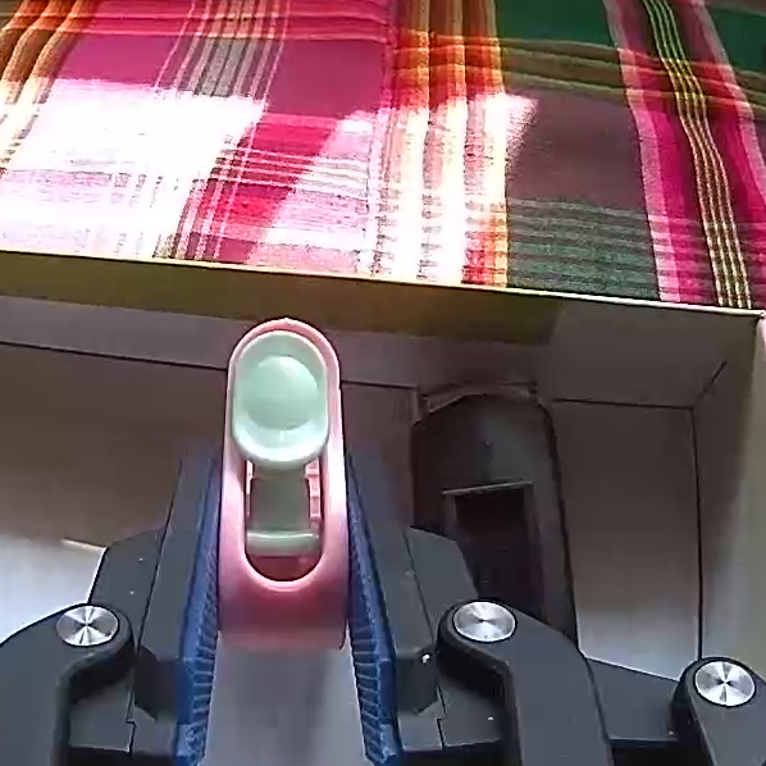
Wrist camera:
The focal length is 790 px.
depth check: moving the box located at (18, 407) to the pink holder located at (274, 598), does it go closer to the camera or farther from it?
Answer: closer
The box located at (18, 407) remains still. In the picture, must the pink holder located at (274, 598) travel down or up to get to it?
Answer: up
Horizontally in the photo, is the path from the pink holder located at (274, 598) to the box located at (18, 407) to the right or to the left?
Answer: left
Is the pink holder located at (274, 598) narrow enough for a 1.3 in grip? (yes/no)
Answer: yes
